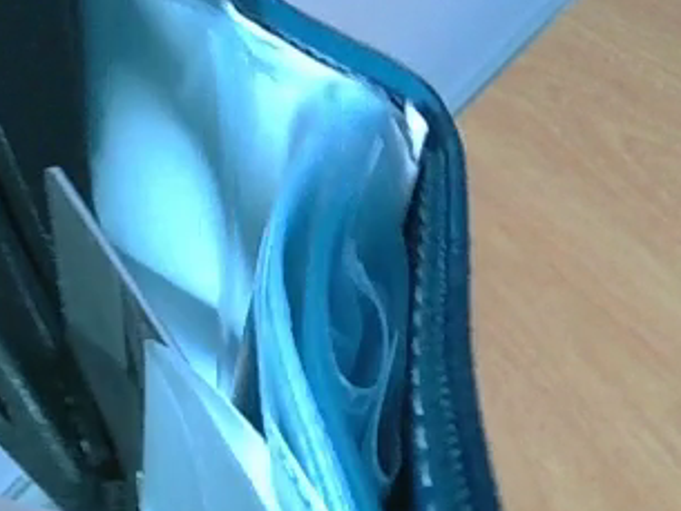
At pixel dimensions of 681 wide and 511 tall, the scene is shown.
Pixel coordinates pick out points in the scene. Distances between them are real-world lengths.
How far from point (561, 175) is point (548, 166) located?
1.5 centimetres

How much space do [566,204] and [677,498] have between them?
0.219m

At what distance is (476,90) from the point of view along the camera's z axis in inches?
29.47

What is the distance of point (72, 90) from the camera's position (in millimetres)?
119

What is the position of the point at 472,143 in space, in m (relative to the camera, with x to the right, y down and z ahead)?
(0.099, -0.084, 0.695)

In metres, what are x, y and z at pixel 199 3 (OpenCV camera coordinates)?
(-0.018, -0.032, 0.115)

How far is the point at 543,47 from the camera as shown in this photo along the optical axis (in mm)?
701

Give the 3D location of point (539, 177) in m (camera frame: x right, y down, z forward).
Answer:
(0.138, -0.053, 0.636)

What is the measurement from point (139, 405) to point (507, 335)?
503mm

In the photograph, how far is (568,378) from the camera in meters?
0.538

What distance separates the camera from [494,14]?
77.2cm

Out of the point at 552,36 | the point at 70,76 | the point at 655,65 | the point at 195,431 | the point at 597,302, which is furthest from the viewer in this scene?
the point at 552,36

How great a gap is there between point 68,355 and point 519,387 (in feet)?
1.559

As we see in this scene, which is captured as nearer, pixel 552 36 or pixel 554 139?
pixel 554 139

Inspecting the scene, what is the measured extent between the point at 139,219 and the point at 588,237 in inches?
19.79

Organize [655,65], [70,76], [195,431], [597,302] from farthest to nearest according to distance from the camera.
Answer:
[655,65]
[597,302]
[70,76]
[195,431]

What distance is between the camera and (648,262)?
1.802 feet

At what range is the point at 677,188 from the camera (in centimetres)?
56.4

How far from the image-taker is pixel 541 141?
65.2 centimetres

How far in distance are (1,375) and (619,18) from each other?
642 millimetres

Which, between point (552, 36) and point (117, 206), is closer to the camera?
point (117, 206)

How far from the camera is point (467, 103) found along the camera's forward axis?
2.463 feet
